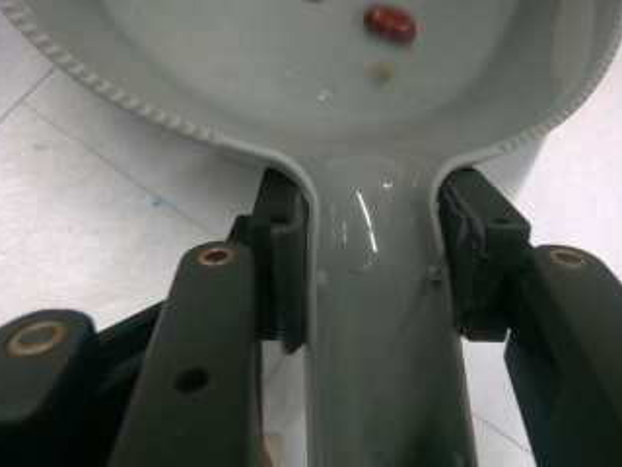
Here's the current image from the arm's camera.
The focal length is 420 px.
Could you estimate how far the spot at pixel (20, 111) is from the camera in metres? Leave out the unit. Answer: 0.113
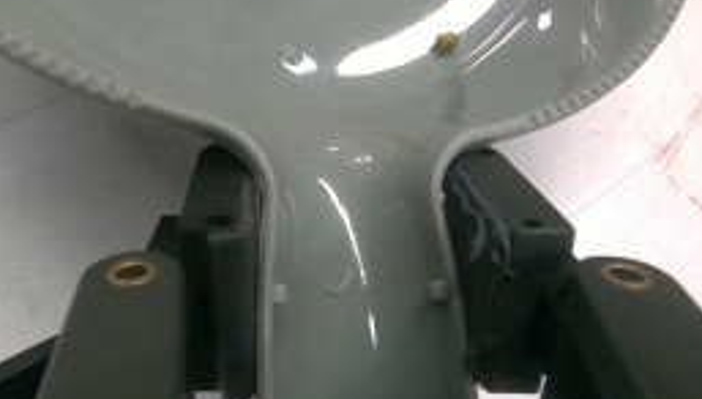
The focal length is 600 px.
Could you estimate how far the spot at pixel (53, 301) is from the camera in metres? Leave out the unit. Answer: 0.119
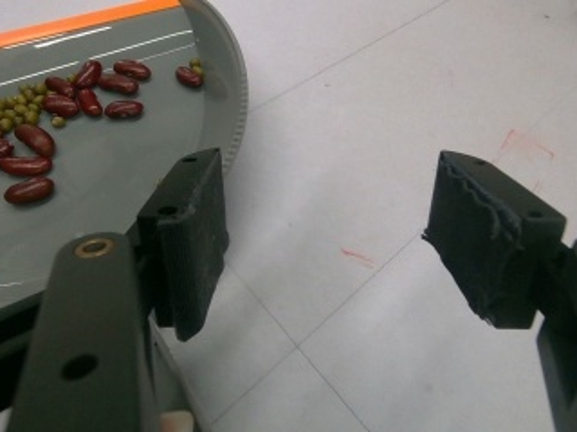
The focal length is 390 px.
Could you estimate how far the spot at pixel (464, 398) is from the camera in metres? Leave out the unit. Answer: 0.132
